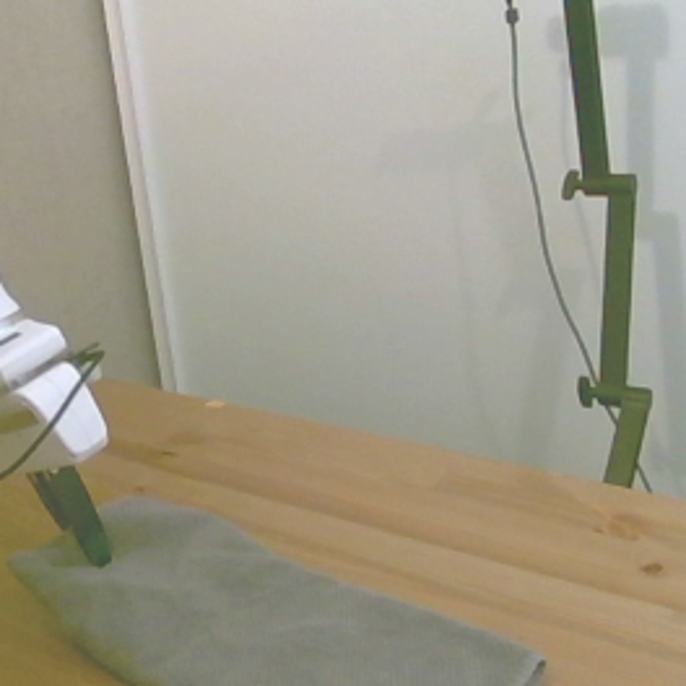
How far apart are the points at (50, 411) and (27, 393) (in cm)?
2.3
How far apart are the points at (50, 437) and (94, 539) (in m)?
0.12
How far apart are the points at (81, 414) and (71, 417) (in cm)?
0.9
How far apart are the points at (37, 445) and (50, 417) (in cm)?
5.9
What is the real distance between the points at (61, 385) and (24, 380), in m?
0.03
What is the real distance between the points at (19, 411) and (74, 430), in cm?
6.9
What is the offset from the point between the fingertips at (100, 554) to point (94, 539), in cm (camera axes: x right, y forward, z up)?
-0.3, -1.3, 1.7
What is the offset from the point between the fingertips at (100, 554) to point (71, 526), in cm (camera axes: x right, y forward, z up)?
-2.3, -1.2, 2.7
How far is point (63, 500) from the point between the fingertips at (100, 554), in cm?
6.3
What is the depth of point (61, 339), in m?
0.81
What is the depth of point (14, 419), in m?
0.84
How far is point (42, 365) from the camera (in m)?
0.80
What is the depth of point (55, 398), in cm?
78.0
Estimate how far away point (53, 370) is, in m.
0.79
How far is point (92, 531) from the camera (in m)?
0.86
